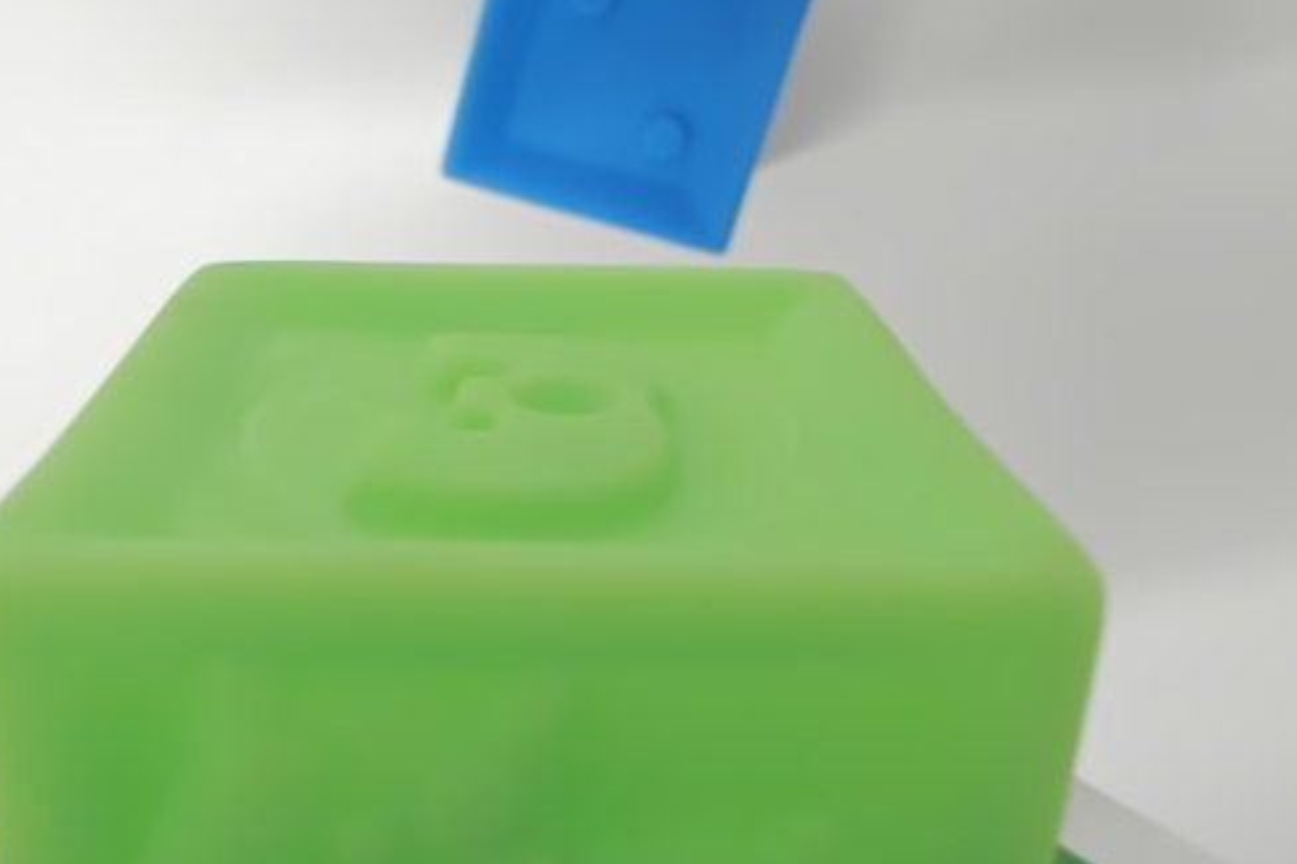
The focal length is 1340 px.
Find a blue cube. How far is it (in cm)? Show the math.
Position in the image: (641, 22)
Opposite edges: (483, 18), (773, 103)
Span in the image = √((773 - 483)² + (103 - 18)²) = 302 px
Actual span ≈ 5.2 cm
Distance from the camera = focal length · actual span / span in the image = 1340 · 5.2 / 302 = 23.1 cm
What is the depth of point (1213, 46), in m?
0.280
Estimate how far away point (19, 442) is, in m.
0.308
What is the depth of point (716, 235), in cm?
24.0
